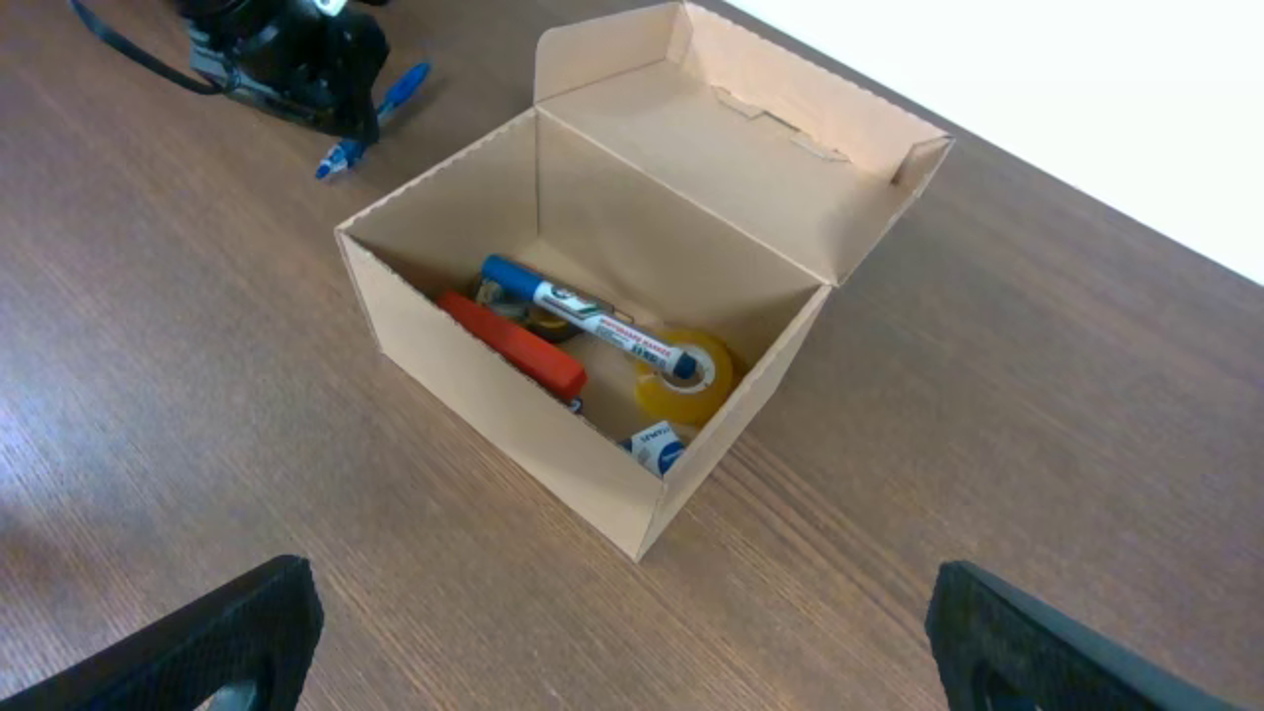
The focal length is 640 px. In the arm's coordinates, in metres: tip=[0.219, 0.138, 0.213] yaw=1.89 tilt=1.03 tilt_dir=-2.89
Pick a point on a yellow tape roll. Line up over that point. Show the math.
Yellow tape roll: at (682, 403)
Where the gripper would land: below the picture
Gap right in the picture ≈ 0.052 m
Gap up in the picture ≈ 0.154 m
Picture right, in the arm's axes = (cos(yaw), sin(yaw)) = (cos(1.89), sin(1.89)) = (-0.314, 0.949)
Picture up, in the arm's axes = (-sin(yaw), cos(yaw)) = (-0.949, -0.314)
Move = gap right × picture right + gap up × picture up = 0.052 × (-0.314, 0.949) + 0.154 × (-0.949, -0.314) = (-0.162, 0.001) m
Goal = tip + move = (0.219, 0.138) + (-0.162, 0.001) = (0.057, 0.139) m
Distance to move = √((-0.162)² + 0.001²) = 0.162 m
Lined up to begin with (within 0.02 m)? 0.162 ≥ 0.02, so no
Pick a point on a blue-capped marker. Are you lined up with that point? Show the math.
Blue-capped marker: at (524, 285)
Where the gripper would land: below the picture
Gap right in the picture ≈ -0.041 m
Gap up in the picture ≈ 0.218 m
Picture right, in the arm's axes = (cos(yaw), sin(yaw)) = (cos(1.89), sin(1.89)) = (-0.314, 0.949)
Picture up, in the arm's axes = (-sin(yaw), cos(yaw)) = (-0.949, -0.314)
Move = gap right × picture right + gap up × picture up = -0.041 × (-0.314, 0.949) + 0.218 × (-0.949, -0.314) = (-0.194, -0.107) m
Goal = tip + move = (0.219, 0.138) + (-0.194, -0.107) = (0.025, 0.031) m
Distance to move = √((-0.194)² + (-0.107)²) = 0.222 m
Lined up (within 0.02 m)? 0.222 ≥ 0.02, so no
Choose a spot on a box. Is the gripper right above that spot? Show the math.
Box: at (704, 174)
Where the gripper would land: below the picture
Gap right in the picture ≈ 0.054 m
Gap up in the picture ≈ 0.250 m
Picture right, in the arm's axes = (cos(yaw), sin(yaw)) = (cos(1.89), sin(1.89)) = (-0.314, 0.949)
Picture up, in the arm's axes = (-sin(yaw), cos(yaw)) = (-0.949, -0.314)
Move = gap right × picture right + gap up × picture up = 0.054 × (-0.314, 0.949) + 0.250 × (-0.949, -0.314) = (-0.254, -0.027) m
Goal = tip + move = (0.219, 0.138) + (-0.254, -0.027) = (-0.035, 0.111) m
Distance to move = √((-0.254)² + (-0.027)²) = 0.255 m
Lined up (within 0.02 m)? 0.255 ≥ 0.02, so no
